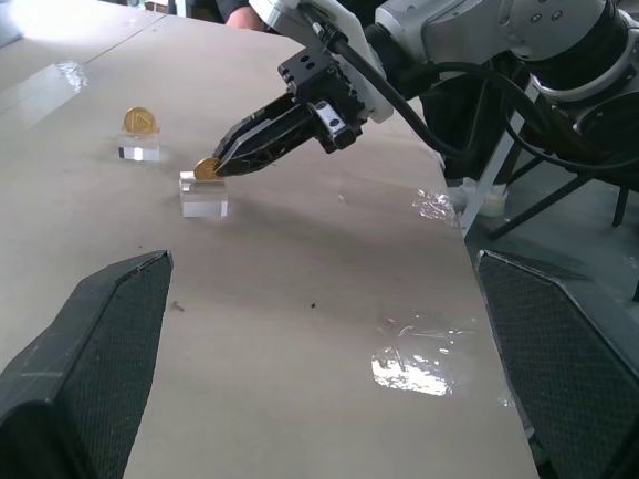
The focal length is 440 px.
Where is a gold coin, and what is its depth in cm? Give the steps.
Location: (138, 122)
Opposite edges: (124, 120), (155, 120)
Span in pixels = 155 - 124 = 31 px
Real span ≈ 2.2 cm
Distance = focal length * real span / span in pixels = 440 * 2.2 / 31 = 31.2 cm
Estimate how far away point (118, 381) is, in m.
0.072
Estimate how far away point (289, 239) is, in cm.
25.9
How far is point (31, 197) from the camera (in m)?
0.257
